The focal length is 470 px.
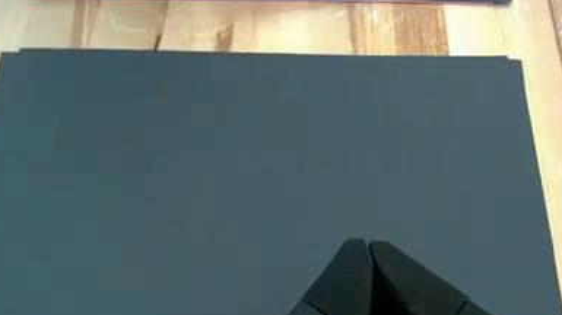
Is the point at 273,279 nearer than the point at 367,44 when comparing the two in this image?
Yes

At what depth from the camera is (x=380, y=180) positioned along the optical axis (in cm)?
25.1

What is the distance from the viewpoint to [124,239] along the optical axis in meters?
0.247

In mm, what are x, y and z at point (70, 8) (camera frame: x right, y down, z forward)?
(-132, -94, 319)

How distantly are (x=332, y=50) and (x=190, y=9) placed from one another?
9.5cm

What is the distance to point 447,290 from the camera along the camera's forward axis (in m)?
0.074

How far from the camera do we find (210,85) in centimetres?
28.5

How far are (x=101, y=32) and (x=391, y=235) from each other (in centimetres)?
21.5

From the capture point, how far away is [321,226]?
24.2cm

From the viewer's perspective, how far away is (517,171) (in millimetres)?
247

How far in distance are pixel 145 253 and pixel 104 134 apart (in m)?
0.074

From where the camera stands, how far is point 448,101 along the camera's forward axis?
0.885 ft

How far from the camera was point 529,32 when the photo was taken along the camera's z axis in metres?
0.288

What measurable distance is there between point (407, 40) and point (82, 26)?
0.203 meters

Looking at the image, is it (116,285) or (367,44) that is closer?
(116,285)

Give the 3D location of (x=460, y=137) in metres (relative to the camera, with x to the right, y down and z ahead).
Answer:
(0.101, -0.011, 0.259)

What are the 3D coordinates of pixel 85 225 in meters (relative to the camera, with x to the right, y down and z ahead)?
(-0.099, 0.035, 0.252)

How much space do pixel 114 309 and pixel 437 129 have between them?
0.631 ft

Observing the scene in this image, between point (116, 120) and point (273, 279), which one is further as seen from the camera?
point (116, 120)

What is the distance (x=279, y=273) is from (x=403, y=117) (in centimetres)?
11.2

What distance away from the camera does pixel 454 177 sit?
0.816ft
